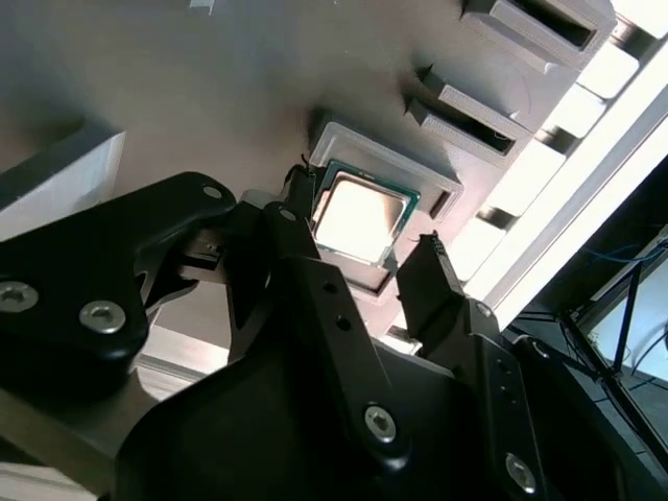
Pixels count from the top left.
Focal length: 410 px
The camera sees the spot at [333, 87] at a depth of 6 inches.
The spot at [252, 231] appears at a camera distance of 4 inches.
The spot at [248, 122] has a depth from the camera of 6 inches.
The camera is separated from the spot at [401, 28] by 5 inches.
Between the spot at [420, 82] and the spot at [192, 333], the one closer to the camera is the spot at [420, 82].
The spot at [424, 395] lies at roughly 3 inches from the camera.
